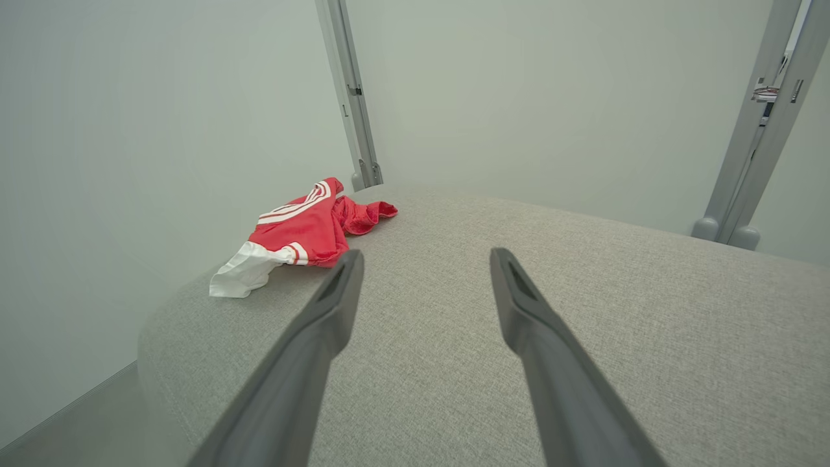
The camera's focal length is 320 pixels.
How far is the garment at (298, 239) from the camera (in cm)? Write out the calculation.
Actual span ≈ 23.0 cm
Edges: (209, 290), (359, 205)
Span in pixels = √((359 - 209)² + (290 - 205)²) = 172 px
Distance from the camera = focal length × actual span / span in pixels = 320 × 23.0 / 172 = 42.8 cm
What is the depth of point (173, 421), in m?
0.301
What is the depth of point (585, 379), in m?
0.064
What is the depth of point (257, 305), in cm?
37.8
